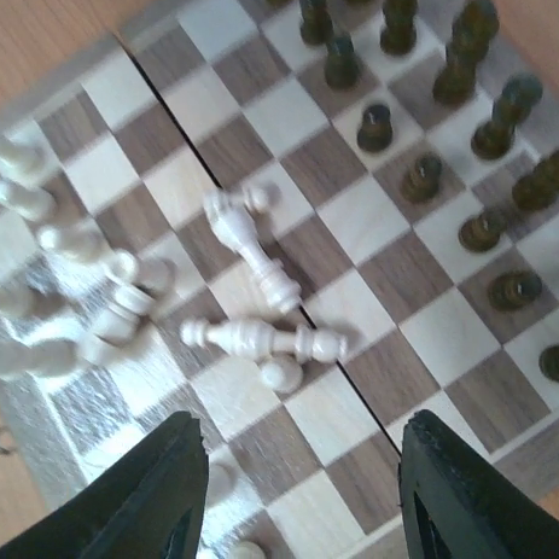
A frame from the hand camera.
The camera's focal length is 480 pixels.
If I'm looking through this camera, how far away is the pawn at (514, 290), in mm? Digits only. 171
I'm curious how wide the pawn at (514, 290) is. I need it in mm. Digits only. 14
